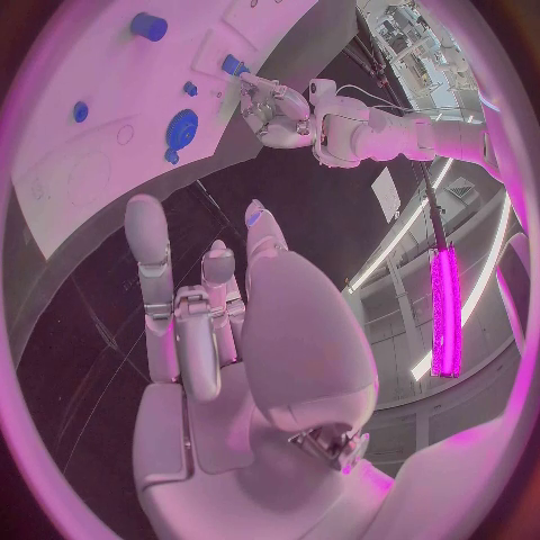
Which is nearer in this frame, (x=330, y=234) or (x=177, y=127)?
(x=177, y=127)

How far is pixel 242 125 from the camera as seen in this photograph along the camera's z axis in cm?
36.6

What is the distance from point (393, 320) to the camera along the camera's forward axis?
222.6 cm

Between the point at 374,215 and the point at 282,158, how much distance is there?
2.521ft

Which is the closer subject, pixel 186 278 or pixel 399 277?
pixel 186 278

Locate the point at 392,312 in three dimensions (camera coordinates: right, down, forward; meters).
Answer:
(2.359, 0.637, 2.188)

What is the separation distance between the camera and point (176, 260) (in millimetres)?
700

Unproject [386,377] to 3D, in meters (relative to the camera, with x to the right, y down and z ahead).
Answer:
(2.053, 1.461, 1.820)

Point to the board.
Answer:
[101,147]

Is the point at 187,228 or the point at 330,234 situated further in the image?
the point at 330,234

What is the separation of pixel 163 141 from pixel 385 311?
3428 mm

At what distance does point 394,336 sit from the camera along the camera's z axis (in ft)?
6.863

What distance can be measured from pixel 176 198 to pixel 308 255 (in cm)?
89.5

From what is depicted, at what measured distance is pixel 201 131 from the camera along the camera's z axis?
248mm

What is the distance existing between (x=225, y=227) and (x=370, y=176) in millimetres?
1102

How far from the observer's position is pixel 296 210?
969mm

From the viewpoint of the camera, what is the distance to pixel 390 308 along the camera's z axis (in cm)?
227.0

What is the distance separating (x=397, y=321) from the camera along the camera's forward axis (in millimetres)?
2132
